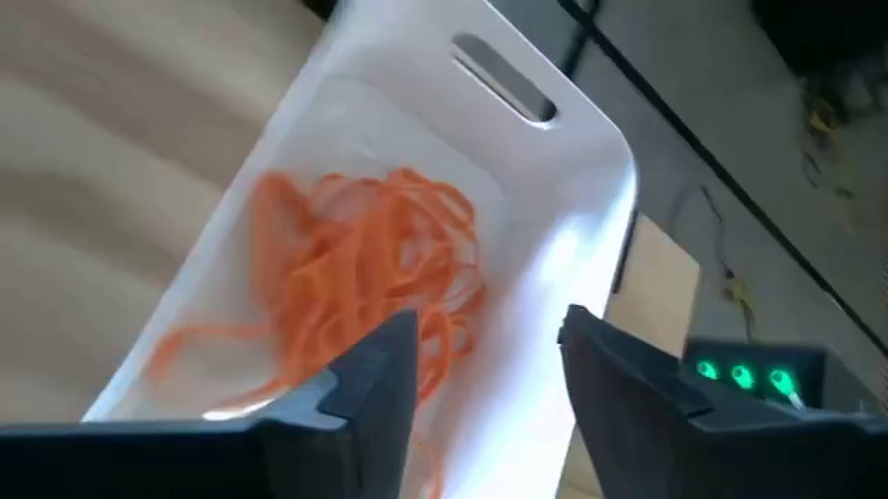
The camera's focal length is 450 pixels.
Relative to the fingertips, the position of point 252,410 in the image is lower.
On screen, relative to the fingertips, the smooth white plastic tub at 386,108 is higher.
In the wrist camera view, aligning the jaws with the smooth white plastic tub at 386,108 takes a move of 4cm to the left and 4cm up.
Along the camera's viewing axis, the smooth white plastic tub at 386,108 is 22cm out.
